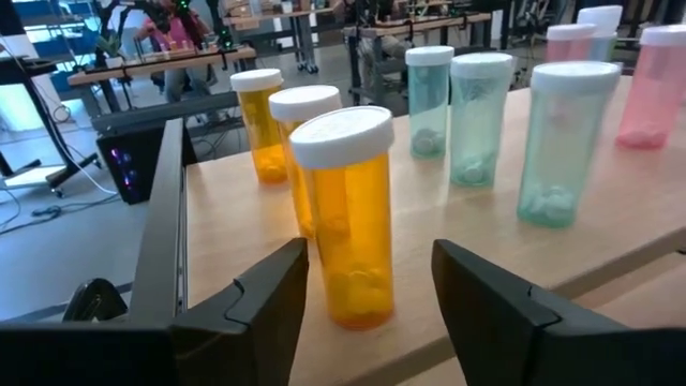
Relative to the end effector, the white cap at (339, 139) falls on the left.
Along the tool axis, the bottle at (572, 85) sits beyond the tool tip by three centimetres.
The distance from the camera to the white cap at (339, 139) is eight centimetres.
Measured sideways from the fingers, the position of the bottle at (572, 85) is seven centimetres to the right.
